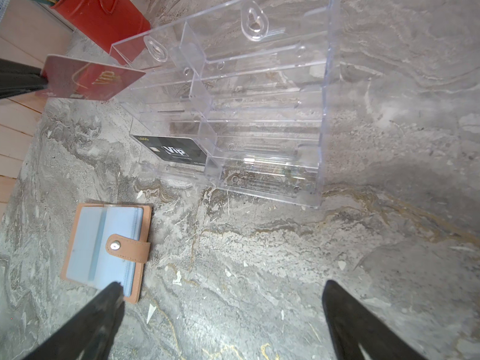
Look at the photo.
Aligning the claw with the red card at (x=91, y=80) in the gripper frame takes 9.3 cm to the left and 8.0 cm up.
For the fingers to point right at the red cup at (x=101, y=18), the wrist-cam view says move up.
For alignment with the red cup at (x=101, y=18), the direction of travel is left.
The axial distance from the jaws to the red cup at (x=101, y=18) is 31.7 cm.
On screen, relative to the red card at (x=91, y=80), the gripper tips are lower.
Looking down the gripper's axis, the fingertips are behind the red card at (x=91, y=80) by 9.1 cm.
